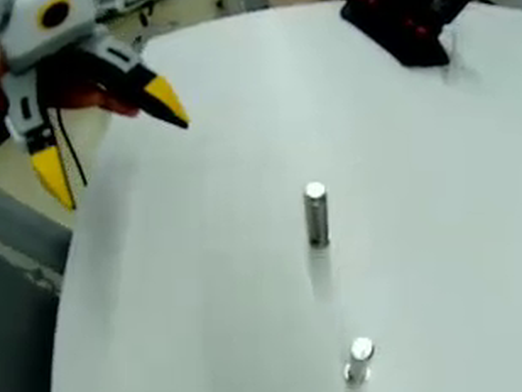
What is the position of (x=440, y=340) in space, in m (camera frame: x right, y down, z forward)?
(0.116, 0.092, 0.196)

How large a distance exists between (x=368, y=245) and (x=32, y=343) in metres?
0.331

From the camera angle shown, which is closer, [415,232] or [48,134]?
[48,134]

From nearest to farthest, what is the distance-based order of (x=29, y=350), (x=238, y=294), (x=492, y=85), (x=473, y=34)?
(x=238, y=294) → (x=29, y=350) → (x=492, y=85) → (x=473, y=34)

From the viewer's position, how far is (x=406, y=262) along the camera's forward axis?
0.238 m

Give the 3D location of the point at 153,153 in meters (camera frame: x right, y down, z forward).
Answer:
(-0.119, -0.050, 0.379)

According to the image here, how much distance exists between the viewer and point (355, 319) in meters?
0.218

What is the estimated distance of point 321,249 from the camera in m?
0.259

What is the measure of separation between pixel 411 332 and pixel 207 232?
17.7 cm

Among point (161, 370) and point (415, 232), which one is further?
point (415, 232)

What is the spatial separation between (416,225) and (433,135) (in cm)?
11.7

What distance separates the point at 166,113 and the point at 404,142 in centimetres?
21.6

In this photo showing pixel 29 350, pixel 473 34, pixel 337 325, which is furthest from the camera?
pixel 473 34

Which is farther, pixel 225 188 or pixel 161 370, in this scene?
pixel 225 188

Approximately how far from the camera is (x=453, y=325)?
0.200m

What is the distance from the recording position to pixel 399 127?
0.336 meters

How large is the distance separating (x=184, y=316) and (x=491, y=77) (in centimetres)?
46.1

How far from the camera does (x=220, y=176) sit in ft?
1.087

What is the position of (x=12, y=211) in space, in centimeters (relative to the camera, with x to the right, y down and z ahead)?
(-24.2, 0.1, 28.4)

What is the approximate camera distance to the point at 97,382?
0.221m

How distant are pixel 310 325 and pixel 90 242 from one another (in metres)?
0.222

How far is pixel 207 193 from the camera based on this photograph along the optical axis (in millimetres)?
320

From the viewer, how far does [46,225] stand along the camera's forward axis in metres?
0.314
